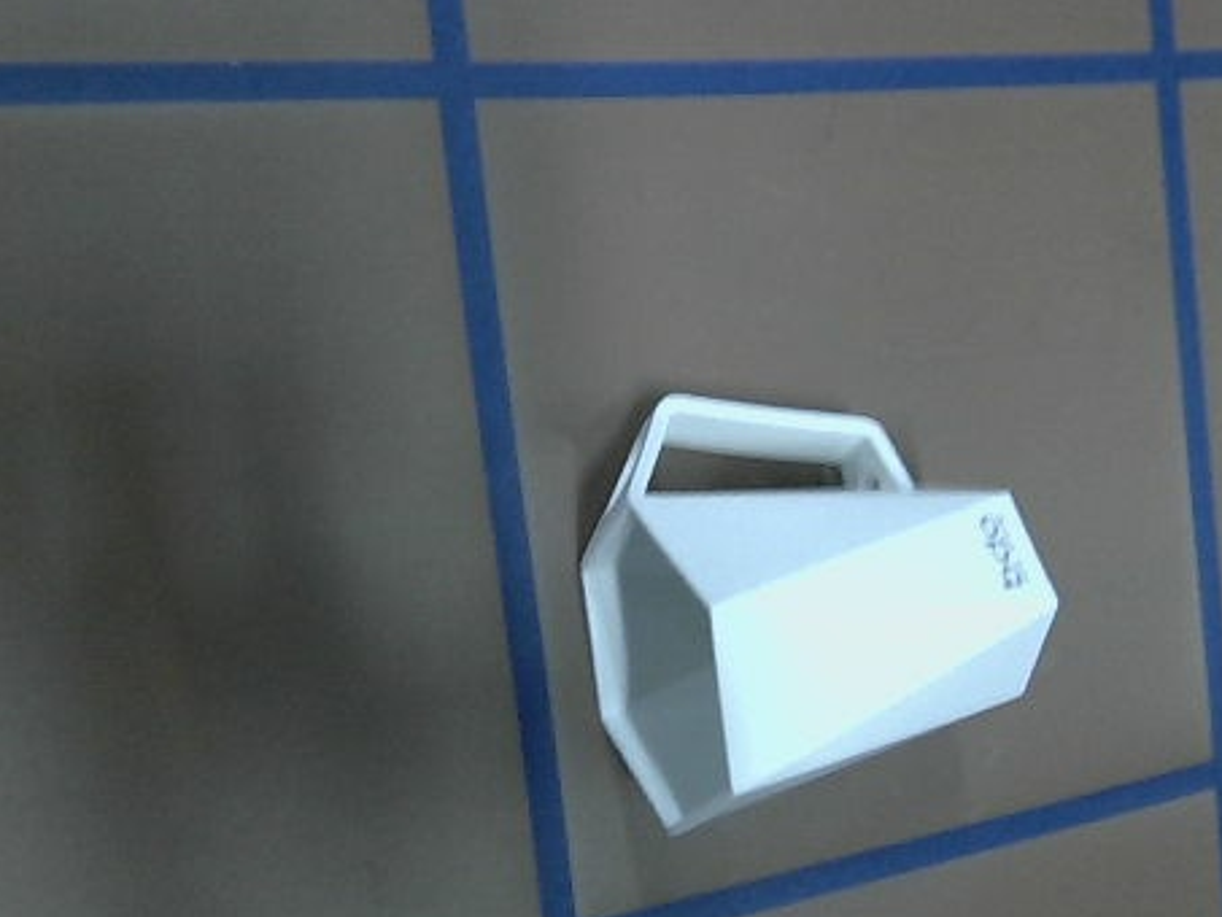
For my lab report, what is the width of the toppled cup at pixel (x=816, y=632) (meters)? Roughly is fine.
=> The toppled cup at pixel (x=816, y=632): about 0.11 meters.
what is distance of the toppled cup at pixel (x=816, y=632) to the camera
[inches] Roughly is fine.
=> That's 12 inches.
